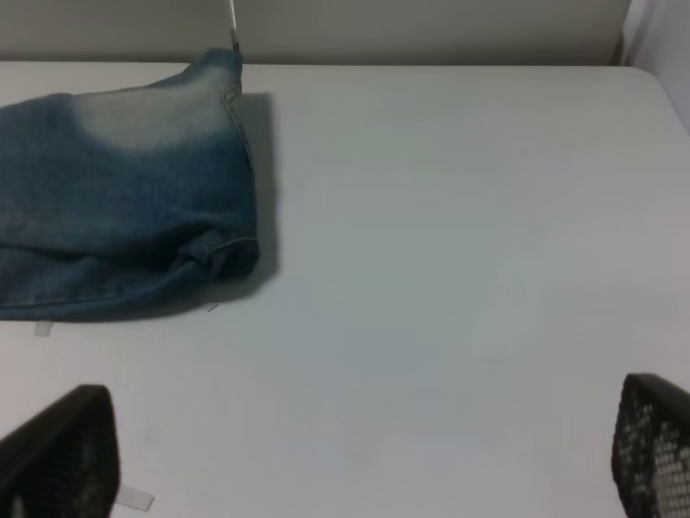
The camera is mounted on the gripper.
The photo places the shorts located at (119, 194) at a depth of fifty centimetres.
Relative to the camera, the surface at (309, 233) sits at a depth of fifty-two centimetres.
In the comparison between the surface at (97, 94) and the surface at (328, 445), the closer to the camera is the surface at (328, 445).
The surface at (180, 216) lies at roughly forty-nine centimetres from the camera.
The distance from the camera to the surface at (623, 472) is eleven centimetres.
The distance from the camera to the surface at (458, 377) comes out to forty-four centimetres.
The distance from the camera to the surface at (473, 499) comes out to thirty-eight centimetres.
